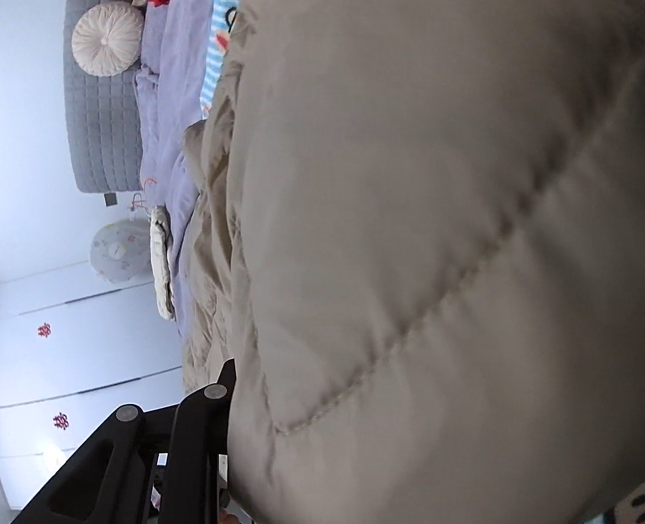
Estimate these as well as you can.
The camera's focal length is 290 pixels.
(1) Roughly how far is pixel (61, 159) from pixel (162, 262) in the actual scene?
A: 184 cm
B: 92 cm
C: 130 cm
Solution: C
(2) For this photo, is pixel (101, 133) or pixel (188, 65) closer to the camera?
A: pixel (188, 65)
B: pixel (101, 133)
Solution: A
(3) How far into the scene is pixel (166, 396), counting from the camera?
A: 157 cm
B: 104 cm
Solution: A
